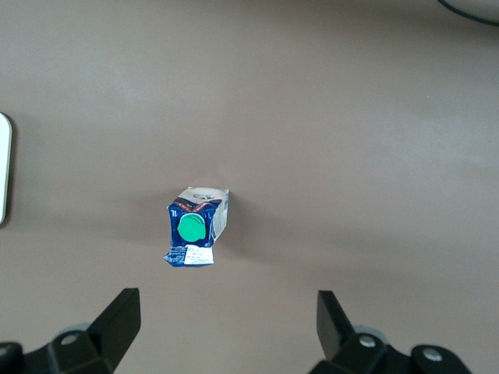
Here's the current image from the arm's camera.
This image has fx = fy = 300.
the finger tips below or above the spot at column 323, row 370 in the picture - above
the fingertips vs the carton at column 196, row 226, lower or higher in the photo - lower
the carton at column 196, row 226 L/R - left
